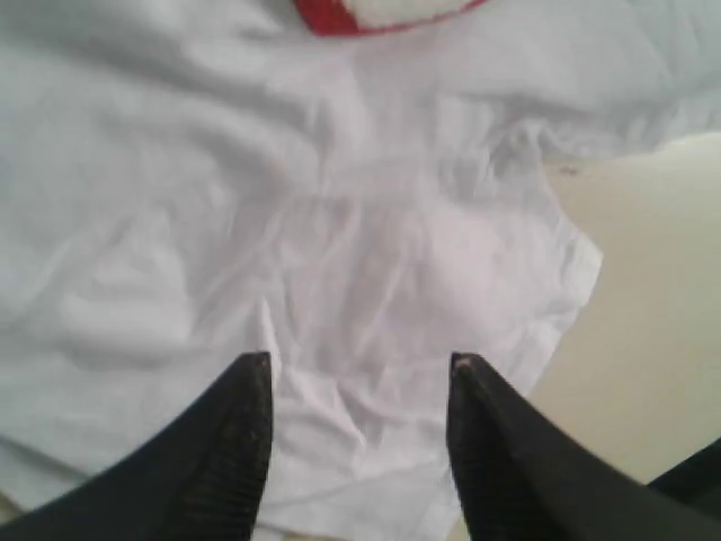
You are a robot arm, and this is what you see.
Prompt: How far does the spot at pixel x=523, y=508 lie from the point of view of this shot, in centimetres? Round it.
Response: approximately 8 cm

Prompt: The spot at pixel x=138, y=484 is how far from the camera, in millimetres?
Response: approximately 70 mm

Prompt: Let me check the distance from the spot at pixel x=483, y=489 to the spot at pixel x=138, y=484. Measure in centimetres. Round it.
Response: approximately 6 cm

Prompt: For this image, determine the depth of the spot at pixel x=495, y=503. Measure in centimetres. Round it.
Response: approximately 9 cm

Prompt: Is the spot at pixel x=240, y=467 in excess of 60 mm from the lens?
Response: yes

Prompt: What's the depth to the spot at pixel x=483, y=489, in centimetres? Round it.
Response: approximately 10 cm

